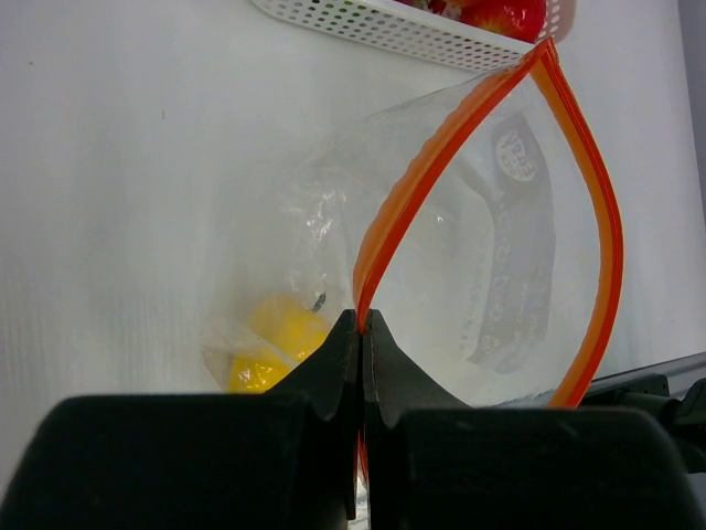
How far back from the lens is the spot at pixel x=27, y=66 (centimetres)? A rough figure will do.
Answer: 29cm from the camera.
please estimate depth for the spot at pixel x=14, y=200
Use centimetres. A rough figure will do.
Answer: Close to 28cm.
the depth at the spot at pixel x=138, y=205 (centimetres)? A rough figure will do.
Answer: That's 31cm.
Range to the spot at pixel x=147, y=378 (centimetres)? A rough figure will do.
Answer: It's 31cm away.
the camera and the spot at pixel x=287, y=253 more than 80cm apart? Reply YES or NO.
Answer: NO.
Checking: how far is the spot at pixel x=328, y=309 from my camera right now (centimetres)? A rough figure will do.
Answer: About 37cm.
